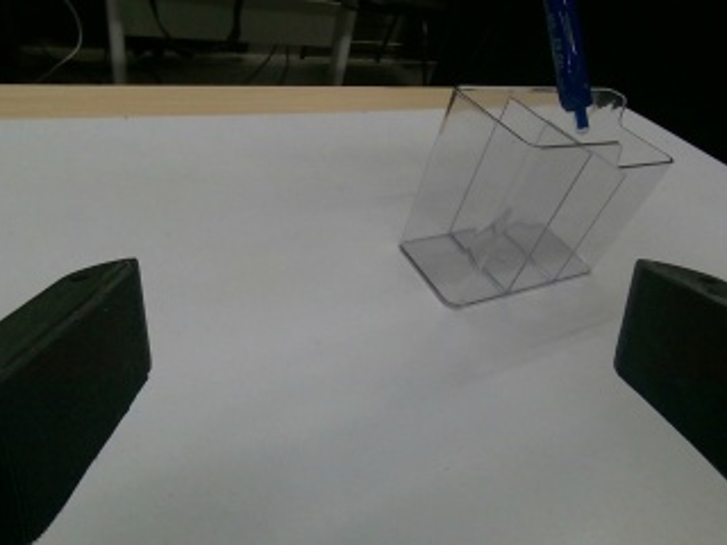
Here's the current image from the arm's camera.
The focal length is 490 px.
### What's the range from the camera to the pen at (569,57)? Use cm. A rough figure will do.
The depth is 21 cm.

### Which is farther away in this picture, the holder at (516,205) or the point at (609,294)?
The more distant is the point at (609,294).

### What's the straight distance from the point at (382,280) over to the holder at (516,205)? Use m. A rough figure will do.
About 0.09 m apart.

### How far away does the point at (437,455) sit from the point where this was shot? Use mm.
Roughly 206 mm.

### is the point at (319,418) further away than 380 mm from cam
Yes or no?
no

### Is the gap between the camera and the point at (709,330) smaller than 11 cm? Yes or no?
yes

